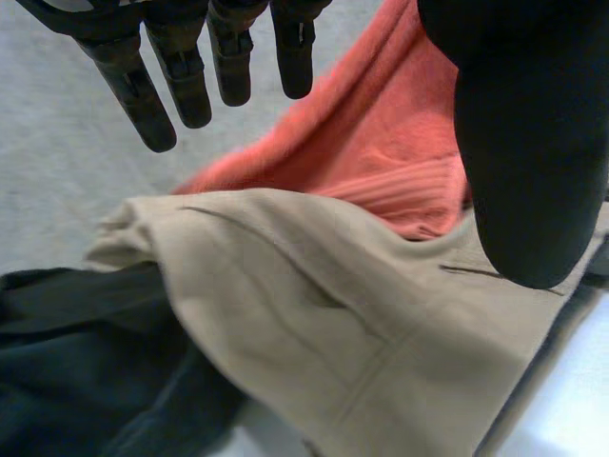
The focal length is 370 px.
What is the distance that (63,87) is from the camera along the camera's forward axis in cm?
56.5

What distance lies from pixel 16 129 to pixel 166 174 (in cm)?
21.7

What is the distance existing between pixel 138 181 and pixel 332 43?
1.718 feet

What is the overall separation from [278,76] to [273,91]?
0.034m

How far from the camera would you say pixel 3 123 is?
1.732ft

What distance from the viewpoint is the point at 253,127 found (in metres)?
0.740

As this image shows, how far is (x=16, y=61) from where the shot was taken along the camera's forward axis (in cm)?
53.3

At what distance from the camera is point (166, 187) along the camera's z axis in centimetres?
65.6

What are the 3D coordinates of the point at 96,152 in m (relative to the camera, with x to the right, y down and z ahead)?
(-0.334, -0.126, 0.594)

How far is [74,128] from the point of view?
576 millimetres

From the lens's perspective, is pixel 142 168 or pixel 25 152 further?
pixel 142 168

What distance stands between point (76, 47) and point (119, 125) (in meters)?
0.126

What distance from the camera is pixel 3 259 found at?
0.536 m

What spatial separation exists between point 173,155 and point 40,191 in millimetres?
208

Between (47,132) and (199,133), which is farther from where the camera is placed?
(199,133)

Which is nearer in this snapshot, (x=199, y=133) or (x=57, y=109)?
(x=57, y=109)

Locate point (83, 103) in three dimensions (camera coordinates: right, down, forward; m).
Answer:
(-0.348, -0.201, 0.581)

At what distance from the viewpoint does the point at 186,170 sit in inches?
26.50

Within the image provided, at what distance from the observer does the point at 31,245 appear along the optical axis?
553mm

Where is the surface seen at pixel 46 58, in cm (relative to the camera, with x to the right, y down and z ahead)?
(-38.6, -25.8, 55.1)

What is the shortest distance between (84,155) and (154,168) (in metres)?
0.107
